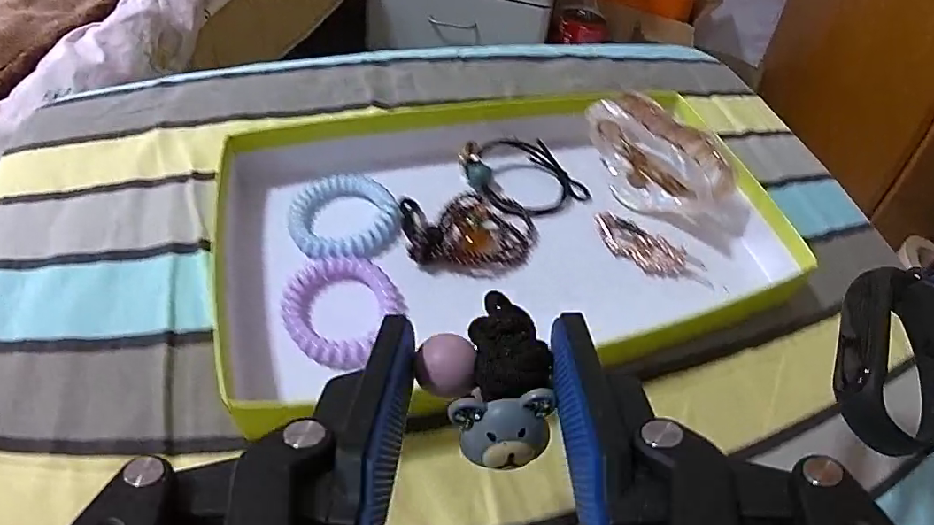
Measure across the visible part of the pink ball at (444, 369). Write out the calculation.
Real size ~ 1.5 cm
Opposite edges: (442, 397), (447, 332)
Size in pixels = sqrt((447 - 442)**2 + (397 - 332)**2) = 65 px
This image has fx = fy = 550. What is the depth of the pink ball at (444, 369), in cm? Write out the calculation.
Distance from the camera = focal length * real size / size in pixels = 550 * 1.5 / 65 = 12.7 cm
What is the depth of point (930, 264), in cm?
67.5
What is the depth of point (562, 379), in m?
0.105
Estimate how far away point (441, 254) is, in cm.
25.0
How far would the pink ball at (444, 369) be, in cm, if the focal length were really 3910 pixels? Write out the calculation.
Distance from the camera = focal length * real size / size in pixels = 3910 * 1.5 / 65 = 90.2 cm
